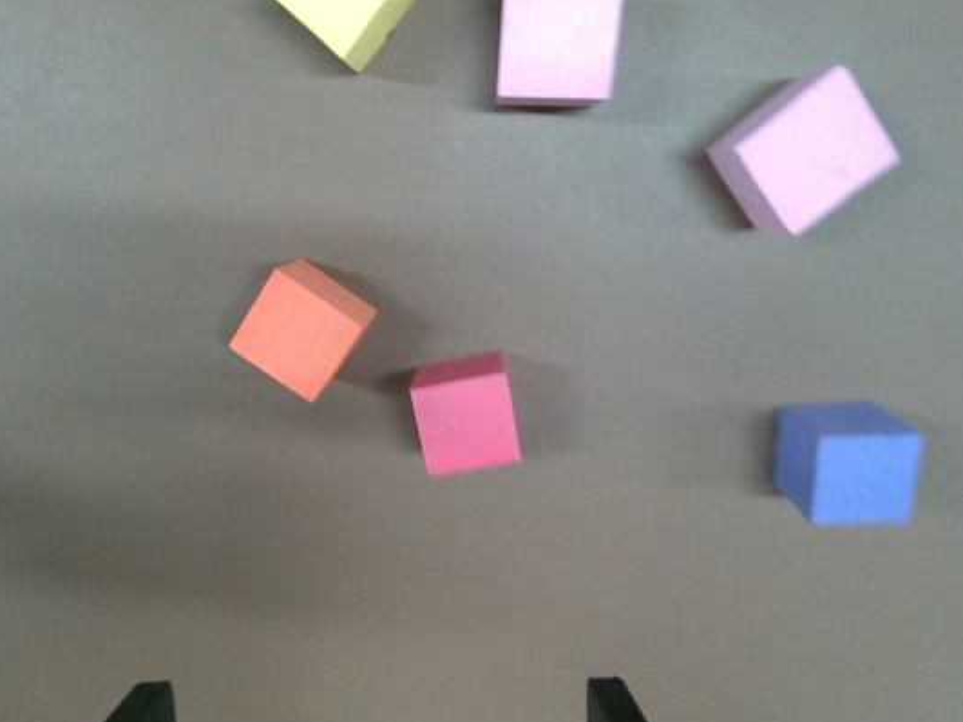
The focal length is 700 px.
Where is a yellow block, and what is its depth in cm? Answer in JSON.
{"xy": [355, 24], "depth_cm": 36.1}
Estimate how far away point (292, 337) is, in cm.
42.6
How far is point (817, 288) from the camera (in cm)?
44.7
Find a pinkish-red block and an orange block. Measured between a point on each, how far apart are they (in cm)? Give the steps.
Pinkish-red block: at (464, 404), depth: about 43.1 cm
Orange block: at (303, 326), depth: about 42.2 cm
Gap in the image plane: about 10.8 cm
Depth gap = 43.1 - 42.2 = 0.9 cm
Total distance = sqrt(gap in the image plane^2 + depth gap^2) = sqrt(10.8^2 + 0.9^2) = 10.8 cm
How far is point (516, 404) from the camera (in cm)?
49.0
